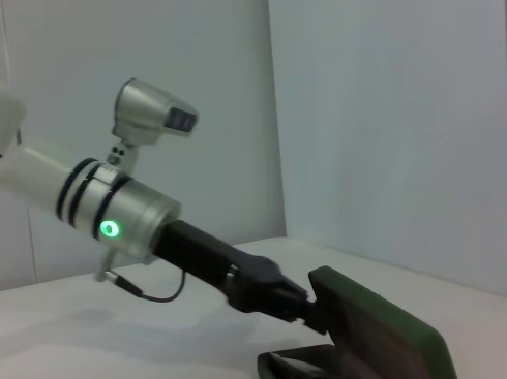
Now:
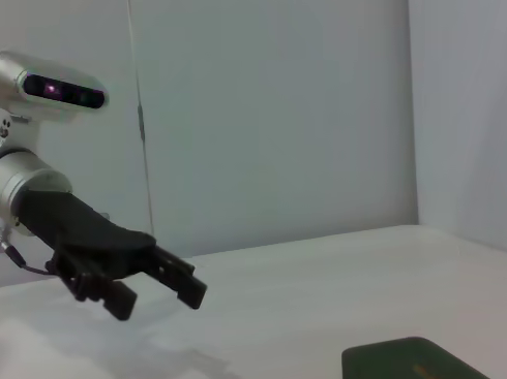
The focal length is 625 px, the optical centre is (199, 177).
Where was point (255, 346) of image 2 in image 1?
[136, 354]
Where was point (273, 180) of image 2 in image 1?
hidden
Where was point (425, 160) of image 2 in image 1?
[290, 176]
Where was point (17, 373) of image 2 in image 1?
out of view
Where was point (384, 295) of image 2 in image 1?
hidden
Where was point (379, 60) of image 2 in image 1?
[246, 84]
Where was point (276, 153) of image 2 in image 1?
[155, 172]
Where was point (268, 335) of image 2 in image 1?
[149, 343]
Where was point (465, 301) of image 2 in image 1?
hidden
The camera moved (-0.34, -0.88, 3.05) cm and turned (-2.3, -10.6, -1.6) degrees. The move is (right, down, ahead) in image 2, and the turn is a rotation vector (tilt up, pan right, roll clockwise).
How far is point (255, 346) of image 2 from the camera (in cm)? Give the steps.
Same point in image 1: (136, 354)
Lens distortion: small
Without the rotation = (136, 354) rotated by (2.3, 10.6, 1.6) degrees = (248, 327)
Parallax in y = 327 − 346 = -19 px
Pixels from centre = 327 − 177 = 150 px
Depth = (focal length × move down − pixels from centre × move ahead) ÷ parallax = (625 × (-0.88) − 150 × 3.05) ÷ (-19) = (-550 − 457.5) ÷ (-19) = -1007.5 ÷ (-19) = 53.0 cm
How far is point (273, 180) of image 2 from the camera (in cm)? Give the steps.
Same point in image 1: hidden, so can't triangulate
Estimated depth ≈ 86.0 cm
